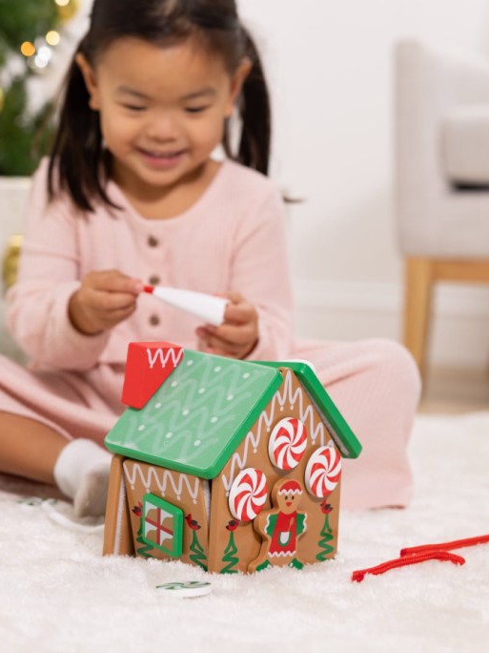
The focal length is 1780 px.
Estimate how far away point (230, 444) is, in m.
1.126
